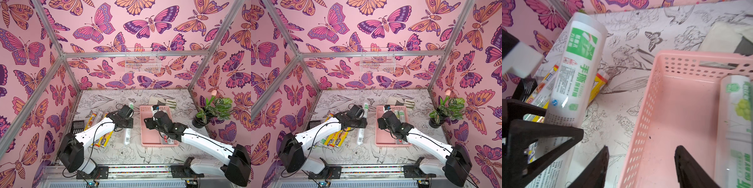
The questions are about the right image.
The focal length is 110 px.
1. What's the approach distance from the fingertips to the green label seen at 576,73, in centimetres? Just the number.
7
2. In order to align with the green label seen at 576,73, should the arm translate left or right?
left
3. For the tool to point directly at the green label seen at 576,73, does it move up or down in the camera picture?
up
